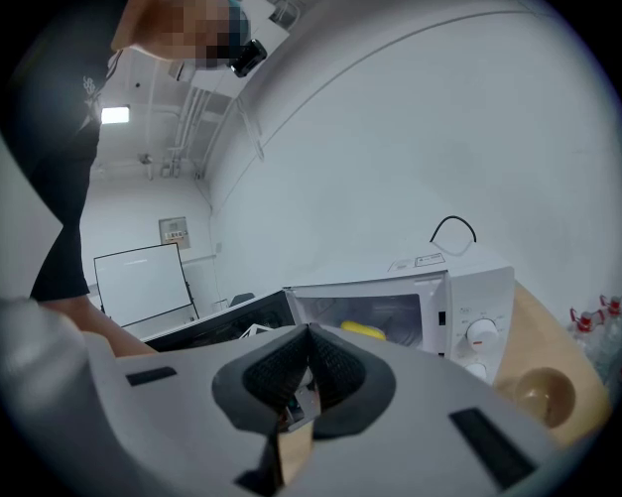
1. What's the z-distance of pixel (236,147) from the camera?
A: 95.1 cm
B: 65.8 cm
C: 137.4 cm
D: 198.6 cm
C
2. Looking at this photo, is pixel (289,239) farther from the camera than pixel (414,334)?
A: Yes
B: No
A
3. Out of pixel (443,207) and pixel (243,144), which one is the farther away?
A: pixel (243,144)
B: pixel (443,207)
A
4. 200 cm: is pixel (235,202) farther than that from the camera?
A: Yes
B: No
B
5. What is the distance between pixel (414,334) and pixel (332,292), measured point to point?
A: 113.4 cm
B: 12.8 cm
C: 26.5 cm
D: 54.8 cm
C
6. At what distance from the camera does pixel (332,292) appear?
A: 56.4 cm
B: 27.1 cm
B
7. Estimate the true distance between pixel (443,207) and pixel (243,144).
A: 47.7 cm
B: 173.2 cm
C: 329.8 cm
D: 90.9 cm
B
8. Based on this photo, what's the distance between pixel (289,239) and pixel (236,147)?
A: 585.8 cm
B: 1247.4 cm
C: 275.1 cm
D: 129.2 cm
D
